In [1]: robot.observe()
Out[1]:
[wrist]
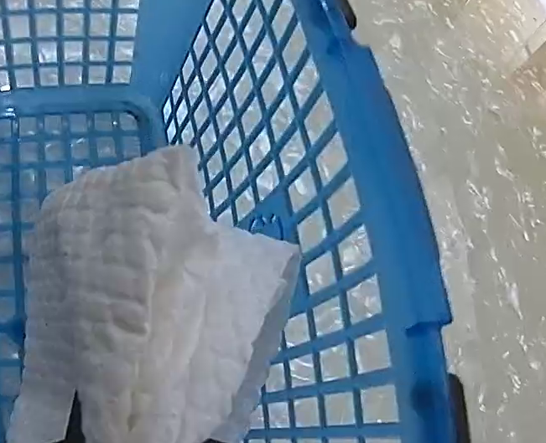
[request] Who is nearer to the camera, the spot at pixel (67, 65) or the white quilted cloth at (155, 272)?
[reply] The white quilted cloth at (155, 272).
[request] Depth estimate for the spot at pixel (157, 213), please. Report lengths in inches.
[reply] About 4.0 inches.
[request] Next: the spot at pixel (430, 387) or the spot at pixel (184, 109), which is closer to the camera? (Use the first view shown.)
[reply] The spot at pixel (430, 387).
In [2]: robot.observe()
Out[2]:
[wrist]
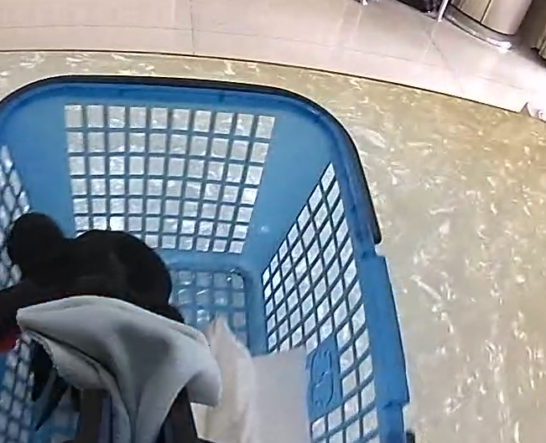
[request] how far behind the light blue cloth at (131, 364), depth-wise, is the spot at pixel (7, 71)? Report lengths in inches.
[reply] About 11.4 inches.
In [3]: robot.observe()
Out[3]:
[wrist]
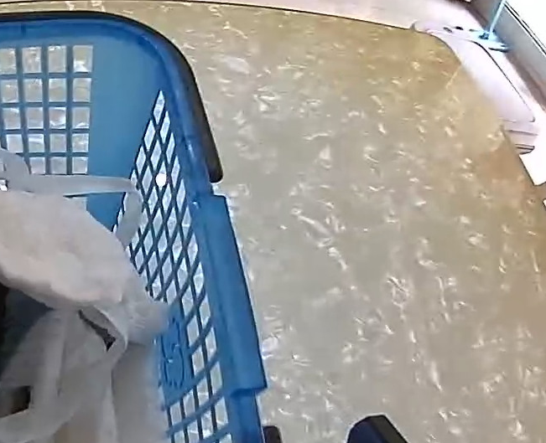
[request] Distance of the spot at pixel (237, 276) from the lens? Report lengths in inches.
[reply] About 5.6 inches.
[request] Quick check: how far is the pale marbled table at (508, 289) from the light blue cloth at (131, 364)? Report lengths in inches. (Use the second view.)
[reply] About 13.8 inches.
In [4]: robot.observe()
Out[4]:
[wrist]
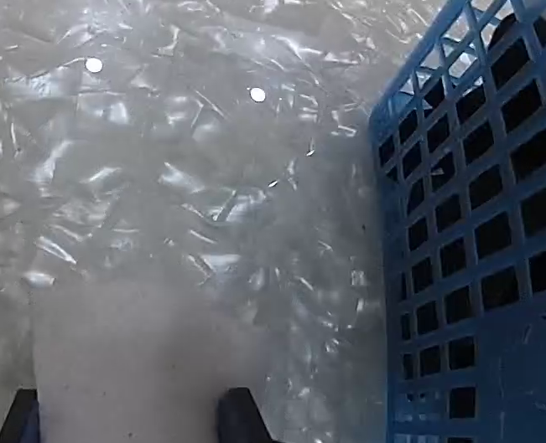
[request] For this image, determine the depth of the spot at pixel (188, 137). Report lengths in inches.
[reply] About 7.4 inches.
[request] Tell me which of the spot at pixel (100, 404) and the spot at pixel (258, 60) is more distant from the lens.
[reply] The spot at pixel (258, 60).
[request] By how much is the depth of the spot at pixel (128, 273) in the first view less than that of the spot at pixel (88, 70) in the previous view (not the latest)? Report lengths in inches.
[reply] 4.0 inches.
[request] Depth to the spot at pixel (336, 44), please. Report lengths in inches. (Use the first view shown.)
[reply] About 5.1 inches.
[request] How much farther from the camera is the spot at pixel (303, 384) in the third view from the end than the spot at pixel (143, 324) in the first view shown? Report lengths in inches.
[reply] 4.9 inches.
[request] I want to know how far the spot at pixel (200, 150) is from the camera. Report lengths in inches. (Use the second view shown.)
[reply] About 10.2 inches.
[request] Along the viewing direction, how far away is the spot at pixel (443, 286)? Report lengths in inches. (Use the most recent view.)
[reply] About 6.4 inches.
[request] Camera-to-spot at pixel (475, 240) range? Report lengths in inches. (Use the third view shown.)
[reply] About 14.5 inches.
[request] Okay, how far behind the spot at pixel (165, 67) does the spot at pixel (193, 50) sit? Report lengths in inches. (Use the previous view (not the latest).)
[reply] About 7.6 inches.
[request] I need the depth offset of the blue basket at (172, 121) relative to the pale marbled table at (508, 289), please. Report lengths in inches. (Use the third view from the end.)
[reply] About -5.0 inches.
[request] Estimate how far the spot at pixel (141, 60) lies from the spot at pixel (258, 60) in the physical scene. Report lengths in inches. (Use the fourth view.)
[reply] About 2.0 inches.
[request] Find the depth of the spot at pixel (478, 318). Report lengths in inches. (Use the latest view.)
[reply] About 5.6 inches.
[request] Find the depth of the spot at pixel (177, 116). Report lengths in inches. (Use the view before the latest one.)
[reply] About 6.8 inches.
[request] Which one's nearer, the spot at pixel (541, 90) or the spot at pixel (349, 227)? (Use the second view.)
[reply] The spot at pixel (349, 227).
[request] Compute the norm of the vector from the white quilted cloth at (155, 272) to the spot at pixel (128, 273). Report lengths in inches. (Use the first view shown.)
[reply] About 0.2 inches.
